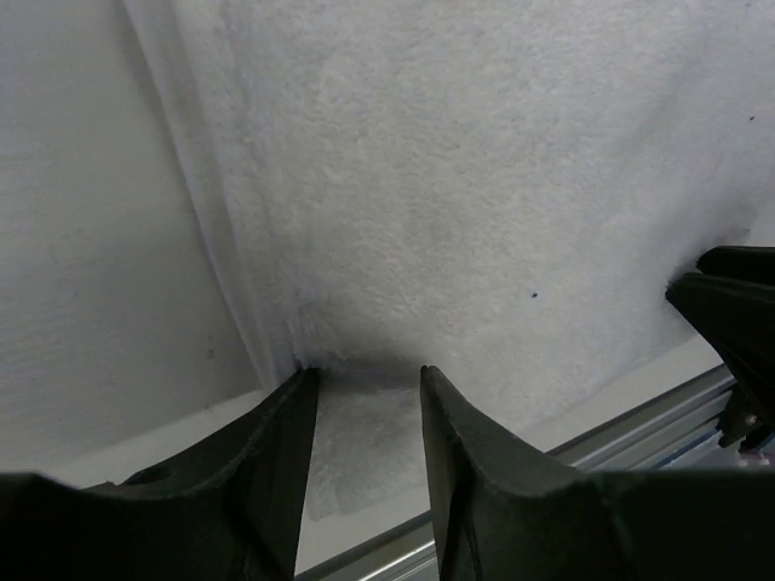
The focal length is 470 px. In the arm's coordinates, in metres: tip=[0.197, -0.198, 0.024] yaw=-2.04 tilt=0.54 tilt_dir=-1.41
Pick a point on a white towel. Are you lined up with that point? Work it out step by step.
White towel: at (472, 188)
Going straight down, the gripper lands at: (369, 372)
Offset right in the image ≈ 0.031 m
Offset up in the image ≈ 0.056 m
Image right, in the arm's axes = (cos(yaw), sin(yaw)) = (cos(-2.04), sin(-2.04)) = (-0.452, -0.892)
Image up, in the arm's axes = (-sin(yaw), cos(yaw)) = (0.892, -0.452)
Move = offset right × image right + offset up × image up = 0.031 × (-0.452, -0.892) + 0.056 × (0.892, -0.452) = (0.036, -0.053) m
Target = tip + move = (0.197, -0.198) + (0.036, -0.053) = (0.233, -0.251) m
Distance to move = √(0.036² + (-0.053)²) = 0.064 m
Lined up (within 0.02 m)? 0.064 ≥ 0.02, so no
